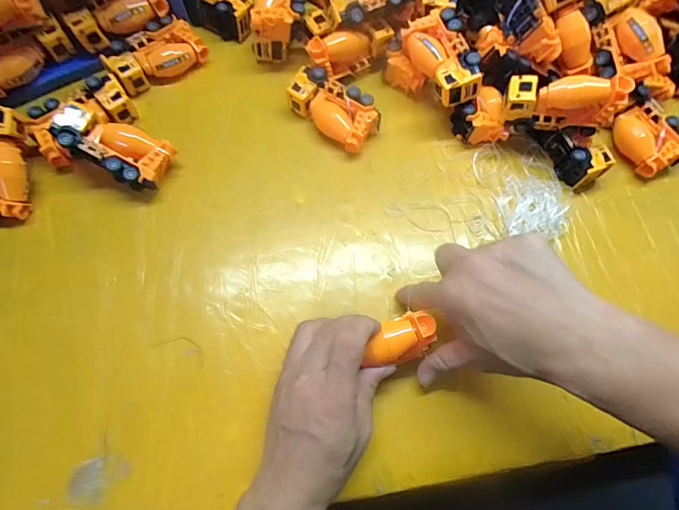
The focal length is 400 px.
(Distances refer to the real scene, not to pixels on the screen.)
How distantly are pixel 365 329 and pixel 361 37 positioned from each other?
34.0 centimetres

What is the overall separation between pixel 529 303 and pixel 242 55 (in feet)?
1.43

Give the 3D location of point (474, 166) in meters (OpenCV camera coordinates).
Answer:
(0.148, -0.096, 0.438)

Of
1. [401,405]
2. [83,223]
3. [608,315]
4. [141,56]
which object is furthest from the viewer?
[141,56]

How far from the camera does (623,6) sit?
405 millimetres

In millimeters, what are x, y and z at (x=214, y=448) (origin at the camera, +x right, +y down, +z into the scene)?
(-104, 160, 333)

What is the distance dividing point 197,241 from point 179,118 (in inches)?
6.21

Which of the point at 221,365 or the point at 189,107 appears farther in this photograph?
the point at 189,107

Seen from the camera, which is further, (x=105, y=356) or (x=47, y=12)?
(x=47, y=12)

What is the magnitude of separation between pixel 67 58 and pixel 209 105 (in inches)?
6.62

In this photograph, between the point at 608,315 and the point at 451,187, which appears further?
the point at 451,187

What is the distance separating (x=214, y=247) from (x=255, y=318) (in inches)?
3.36

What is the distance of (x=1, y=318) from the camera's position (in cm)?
36.8

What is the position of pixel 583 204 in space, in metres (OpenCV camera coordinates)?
(0.261, -0.054, 0.428)

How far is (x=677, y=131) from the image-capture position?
1.381ft

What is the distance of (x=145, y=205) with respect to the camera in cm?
41.5

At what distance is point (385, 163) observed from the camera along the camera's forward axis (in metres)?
0.44

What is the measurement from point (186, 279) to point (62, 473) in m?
0.18

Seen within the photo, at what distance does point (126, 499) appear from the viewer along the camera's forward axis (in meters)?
0.32

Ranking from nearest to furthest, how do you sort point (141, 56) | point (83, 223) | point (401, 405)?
point (401, 405) → point (83, 223) → point (141, 56)

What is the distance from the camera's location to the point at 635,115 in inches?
17.32

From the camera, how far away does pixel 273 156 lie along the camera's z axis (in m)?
0.44

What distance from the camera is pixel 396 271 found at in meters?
0.40
